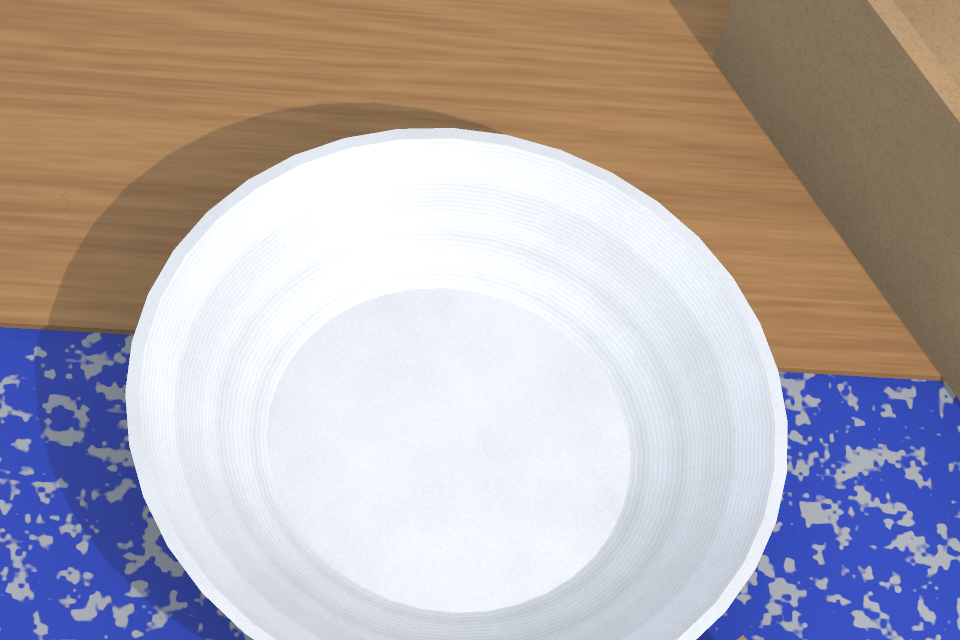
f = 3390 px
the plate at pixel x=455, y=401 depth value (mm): 797
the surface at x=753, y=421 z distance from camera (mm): 788
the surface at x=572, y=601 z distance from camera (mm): 772
